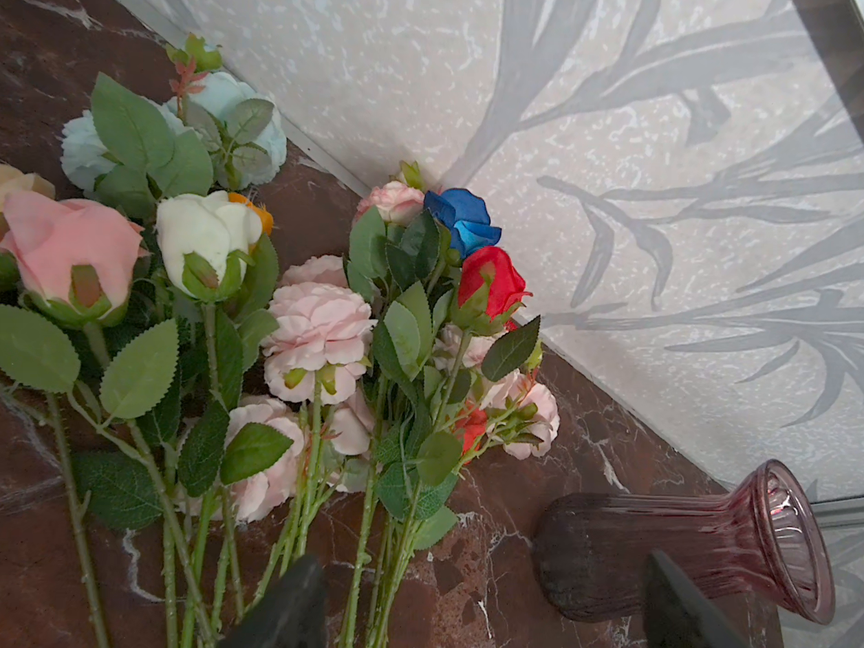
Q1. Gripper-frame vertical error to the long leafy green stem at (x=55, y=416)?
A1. Down: 6.2 cm

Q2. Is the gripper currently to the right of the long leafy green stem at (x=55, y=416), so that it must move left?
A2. Yes

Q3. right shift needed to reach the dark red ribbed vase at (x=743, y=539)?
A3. Yes

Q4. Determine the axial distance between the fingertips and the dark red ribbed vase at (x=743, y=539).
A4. 15.1 cm

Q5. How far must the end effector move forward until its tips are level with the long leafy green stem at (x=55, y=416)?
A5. 13.3 cm

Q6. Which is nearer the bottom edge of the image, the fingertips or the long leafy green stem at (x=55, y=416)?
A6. The fingertips

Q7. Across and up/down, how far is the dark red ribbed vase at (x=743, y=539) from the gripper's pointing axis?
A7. Right: 17.9 cm, down: 17.7 cm

